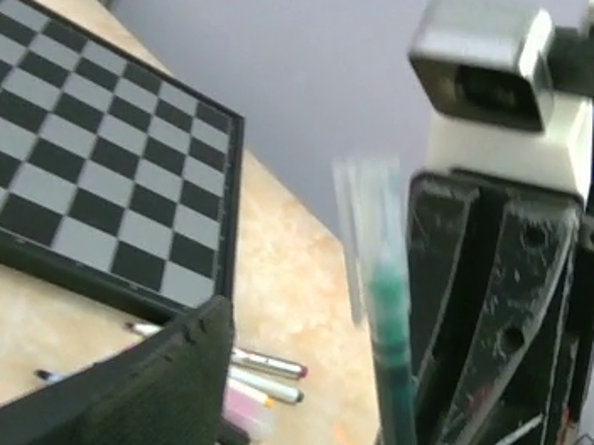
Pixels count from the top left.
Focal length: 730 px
Is the distance from the camera to pixel (520,420) smaller than the distance from the camera to pixel (130,398)?
A: Yes B: No
=> B: No
From this vantage point, how far off is pixel (291,297)?
A: 618 mm B: 1527 mm C: 972 mm
=> A: 618 mm
Tell me how far into the scene pixel (463,181) sits, measured from the camera.
A: 243 mm B: 484 mm
=> A: 243 mm
Distance of pixel (14,420) from the lens?
A: 50 mm B: 93 mm
=> B: 93 mm
Find the distance between pixel (130,398) and pixel (334,193).
A: 956 mm B: 673 mm
=> B: 673 mm
What distance is pixel (206,26) from the camera at?
A: 2798 mm B: 1530 mm C: 836 mm
=> C: 836 mm
